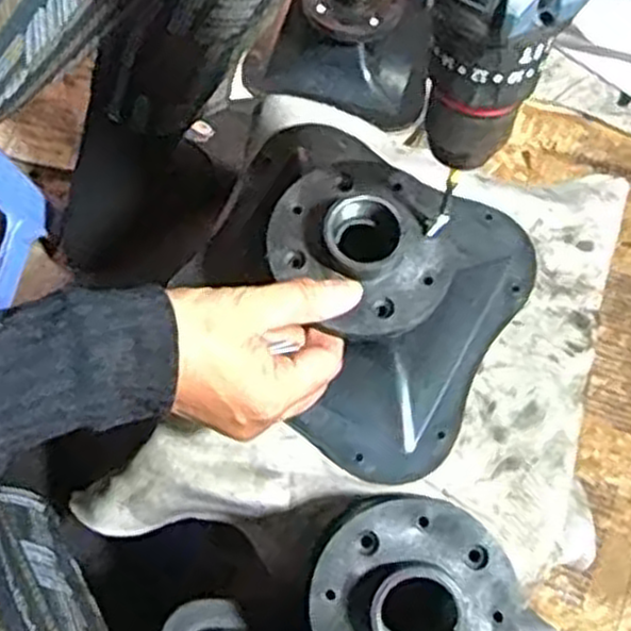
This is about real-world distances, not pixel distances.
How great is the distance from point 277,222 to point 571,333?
193 millimetres

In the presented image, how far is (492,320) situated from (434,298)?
0.074 metres

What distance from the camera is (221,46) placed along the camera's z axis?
0.590 meters

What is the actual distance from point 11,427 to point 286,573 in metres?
0.326

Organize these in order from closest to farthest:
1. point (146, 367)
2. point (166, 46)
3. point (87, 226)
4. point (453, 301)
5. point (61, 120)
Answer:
point (146, 367)
point (453, 301)
point (166, 46)
point (87, 226)
point (61, 120)

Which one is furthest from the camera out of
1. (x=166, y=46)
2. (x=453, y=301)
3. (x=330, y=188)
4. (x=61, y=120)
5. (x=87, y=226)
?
(x=61, y=120)

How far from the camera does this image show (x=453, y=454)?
0.476 meters

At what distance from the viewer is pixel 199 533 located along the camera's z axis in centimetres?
63.6

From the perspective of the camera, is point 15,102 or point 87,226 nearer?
point 15,102

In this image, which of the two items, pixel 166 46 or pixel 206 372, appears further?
pixel 166 46

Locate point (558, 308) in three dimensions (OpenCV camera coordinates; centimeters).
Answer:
(14.5, -0.4, 50.7)

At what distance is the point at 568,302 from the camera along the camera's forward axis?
0.508 m

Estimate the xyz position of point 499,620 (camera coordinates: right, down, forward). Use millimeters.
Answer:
(85, 142, 390)

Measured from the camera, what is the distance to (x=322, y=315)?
40.8 centimetres

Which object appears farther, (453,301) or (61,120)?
(61,120)

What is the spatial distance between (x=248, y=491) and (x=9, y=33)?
28.7 cm

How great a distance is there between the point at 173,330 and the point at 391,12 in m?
0.533

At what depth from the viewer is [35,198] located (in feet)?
2.422

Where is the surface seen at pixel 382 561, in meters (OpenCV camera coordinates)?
(0.031, 0.115, 0.392)

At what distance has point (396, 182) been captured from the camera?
1.476 ft

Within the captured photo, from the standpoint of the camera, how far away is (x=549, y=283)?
20.20 inches

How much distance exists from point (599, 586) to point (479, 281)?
345mm

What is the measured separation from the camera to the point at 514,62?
32.4 cm
